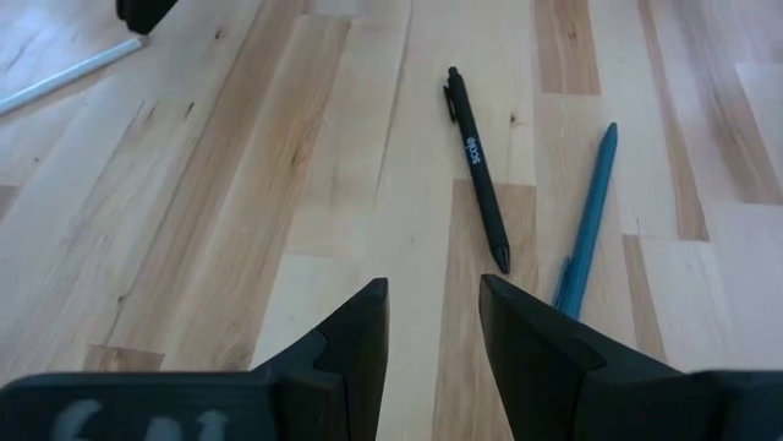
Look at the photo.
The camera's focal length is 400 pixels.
If the blue pen at (575, 273) were reflected across the gripper in the camera view, which side of the gripper would it end up on, right or left? left
A graduated filter darkens the photo progressively toward its bottom edge. Which of the blue pen at (575, 273) or the white pencil at (126, 48) gets darkened more? the blue pen
Loading items starting from the right side of the image, is the blue pen at (575, 273) loaded after or before the white pencil at (126, 48)? before
Suppose the image is mirrored so that its left and right trade places. Is the white pencil at (126, 48) then on the right or left side? right
Suppose the photo is turned upside down. Does the blue pen at (575, 273) end up nearer the top than the white pencil at (126, 48)? yes
